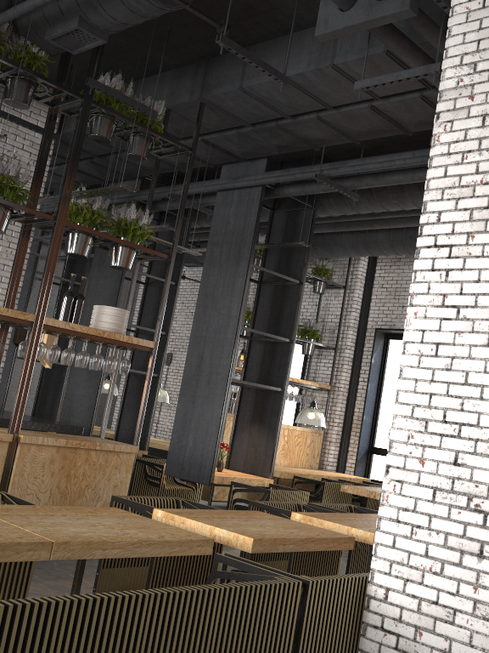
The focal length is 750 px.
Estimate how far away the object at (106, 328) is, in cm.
719.6
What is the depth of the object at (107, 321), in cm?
720.6
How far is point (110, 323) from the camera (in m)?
7.18
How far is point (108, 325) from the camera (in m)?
7.18
